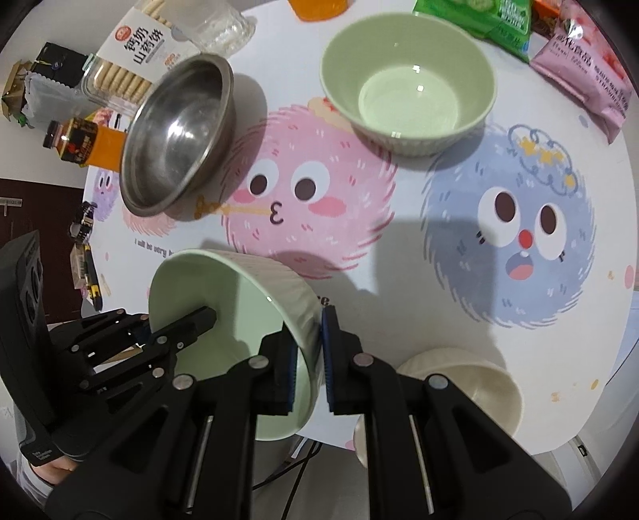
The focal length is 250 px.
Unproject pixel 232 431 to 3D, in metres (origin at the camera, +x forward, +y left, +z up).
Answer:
(0.047, 0.019, -0.045)

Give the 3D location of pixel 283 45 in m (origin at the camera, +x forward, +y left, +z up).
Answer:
(0.208, 0.029, 0.237)

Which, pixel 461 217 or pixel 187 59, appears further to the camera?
pixel 187 59

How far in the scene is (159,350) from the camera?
0.382 ft

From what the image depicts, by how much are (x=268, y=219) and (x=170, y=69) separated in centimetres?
29.2

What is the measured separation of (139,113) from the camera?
22.0 cm

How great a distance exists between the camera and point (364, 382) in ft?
0.23

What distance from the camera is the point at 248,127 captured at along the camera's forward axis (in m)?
0.22

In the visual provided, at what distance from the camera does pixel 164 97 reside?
0.22 metres

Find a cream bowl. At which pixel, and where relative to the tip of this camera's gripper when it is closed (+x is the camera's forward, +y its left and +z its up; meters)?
(479, 384), offset (0.013, -0.139, -0.072)

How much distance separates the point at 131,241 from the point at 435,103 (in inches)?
16.21

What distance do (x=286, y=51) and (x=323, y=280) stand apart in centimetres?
24.7

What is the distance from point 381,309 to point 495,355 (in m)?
0.11

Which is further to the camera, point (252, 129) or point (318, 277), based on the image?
point (252, 129)

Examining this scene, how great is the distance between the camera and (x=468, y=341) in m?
0.15

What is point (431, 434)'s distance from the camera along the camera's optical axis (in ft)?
0.16

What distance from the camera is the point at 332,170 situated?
0.619 ft

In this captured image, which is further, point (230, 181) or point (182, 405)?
point (230, 181)
